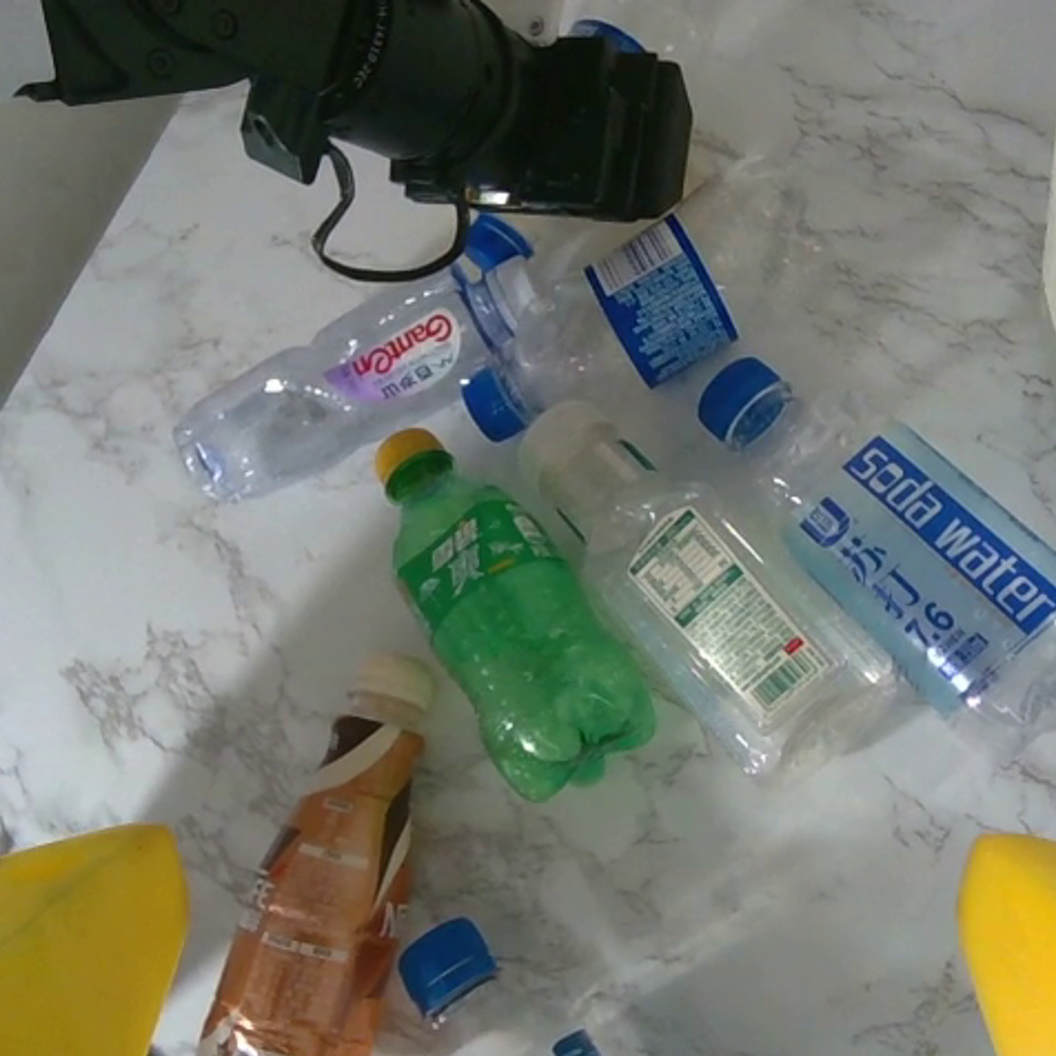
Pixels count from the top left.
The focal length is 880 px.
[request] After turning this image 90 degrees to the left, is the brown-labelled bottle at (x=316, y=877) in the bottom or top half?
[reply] Bottom.
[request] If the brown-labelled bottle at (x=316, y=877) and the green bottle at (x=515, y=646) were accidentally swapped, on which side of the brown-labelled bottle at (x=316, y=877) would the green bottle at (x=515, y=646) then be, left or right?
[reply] Left.
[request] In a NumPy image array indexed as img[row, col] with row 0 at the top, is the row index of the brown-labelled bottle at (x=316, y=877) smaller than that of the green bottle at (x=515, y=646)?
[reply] No.
